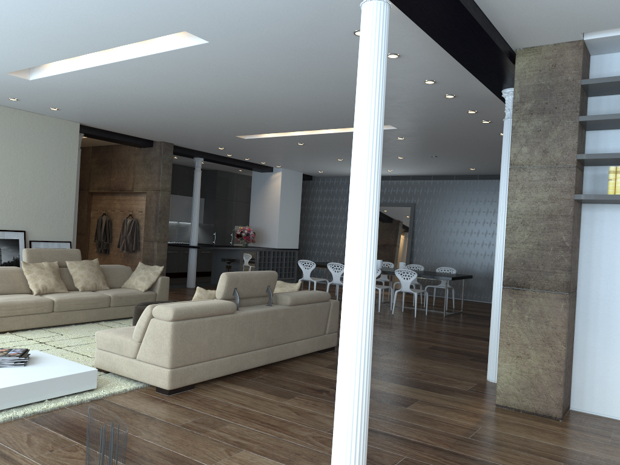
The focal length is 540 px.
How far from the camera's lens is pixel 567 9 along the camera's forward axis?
3705 mm

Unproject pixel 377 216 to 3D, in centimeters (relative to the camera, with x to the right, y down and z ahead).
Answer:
(36, -9, 287)

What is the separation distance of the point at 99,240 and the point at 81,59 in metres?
6.43

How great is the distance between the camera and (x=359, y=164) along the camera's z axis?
2.84 m

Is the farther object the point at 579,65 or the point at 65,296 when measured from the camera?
the point at 65,296

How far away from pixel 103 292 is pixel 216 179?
8.03 m

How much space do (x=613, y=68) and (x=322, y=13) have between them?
2476mm

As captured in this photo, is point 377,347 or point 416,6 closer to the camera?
point 416,6

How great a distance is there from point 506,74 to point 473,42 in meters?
0.89

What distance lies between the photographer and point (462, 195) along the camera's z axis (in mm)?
12937

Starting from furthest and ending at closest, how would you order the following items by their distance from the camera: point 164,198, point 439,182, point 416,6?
1. point 439,182
2. point 164,198
3. point 416,6

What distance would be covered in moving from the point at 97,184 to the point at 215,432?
370 inches

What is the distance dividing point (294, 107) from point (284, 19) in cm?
289

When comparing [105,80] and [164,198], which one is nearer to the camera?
[105,80]

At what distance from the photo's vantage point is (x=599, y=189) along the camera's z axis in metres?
4.47

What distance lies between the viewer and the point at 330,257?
15.0 meters

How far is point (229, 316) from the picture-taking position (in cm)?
478

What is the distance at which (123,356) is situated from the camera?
15.0 feet

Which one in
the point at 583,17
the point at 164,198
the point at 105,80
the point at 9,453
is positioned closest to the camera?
the point at 9,453

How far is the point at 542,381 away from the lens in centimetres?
429

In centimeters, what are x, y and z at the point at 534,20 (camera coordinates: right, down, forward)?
(164, -154, 392)

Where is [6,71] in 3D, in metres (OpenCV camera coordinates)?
(-3.45, -1.84, 6.11)

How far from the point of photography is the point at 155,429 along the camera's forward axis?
11.6 ft
